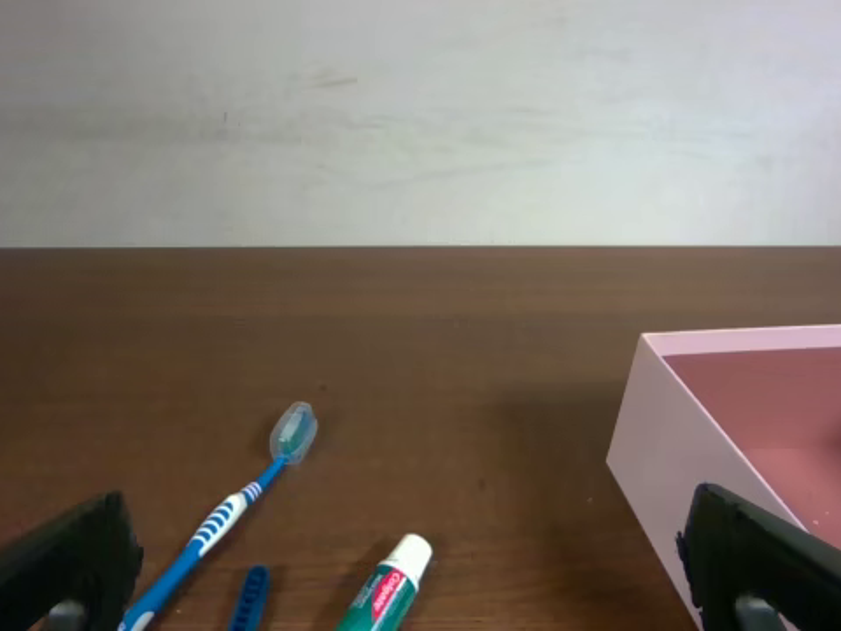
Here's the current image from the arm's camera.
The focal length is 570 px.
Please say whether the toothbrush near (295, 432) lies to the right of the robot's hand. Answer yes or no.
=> No
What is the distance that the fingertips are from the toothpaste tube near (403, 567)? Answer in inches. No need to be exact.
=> 7 inches
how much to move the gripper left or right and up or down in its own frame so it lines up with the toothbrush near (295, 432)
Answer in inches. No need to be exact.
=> 3 inches left, then 5 inches down
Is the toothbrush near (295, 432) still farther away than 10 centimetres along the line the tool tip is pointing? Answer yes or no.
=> Yes
